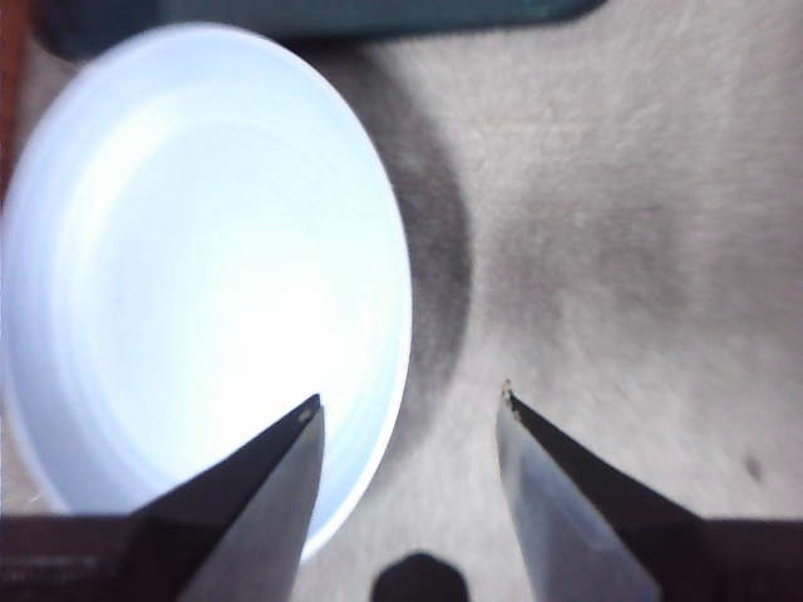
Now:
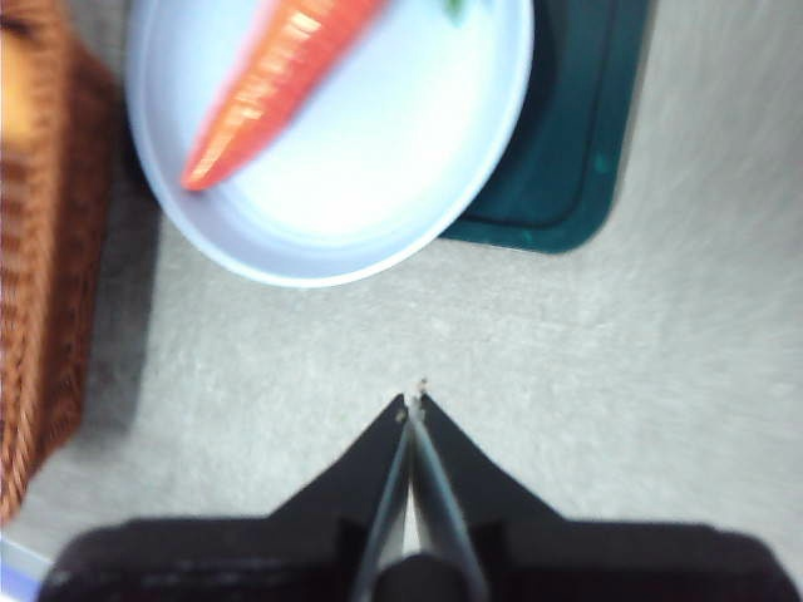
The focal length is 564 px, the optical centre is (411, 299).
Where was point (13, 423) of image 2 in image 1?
out of view
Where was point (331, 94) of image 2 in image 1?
out of view
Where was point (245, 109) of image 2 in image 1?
out of view
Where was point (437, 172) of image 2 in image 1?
out of view
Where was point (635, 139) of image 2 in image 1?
out of view
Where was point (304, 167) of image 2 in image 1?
out of view
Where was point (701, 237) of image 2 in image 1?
out of view
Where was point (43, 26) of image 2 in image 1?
out of view
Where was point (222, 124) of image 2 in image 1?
out of view
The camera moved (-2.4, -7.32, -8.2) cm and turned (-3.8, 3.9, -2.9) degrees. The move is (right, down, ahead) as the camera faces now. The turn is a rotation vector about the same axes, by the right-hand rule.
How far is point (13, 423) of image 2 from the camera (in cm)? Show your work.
In image 1: out of view, so can't triangulate
Depth ≈ 28.7 cm
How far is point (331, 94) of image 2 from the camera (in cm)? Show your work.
In image 1: out of view, so can't triangulate
Depth ≈ 27.3 cm
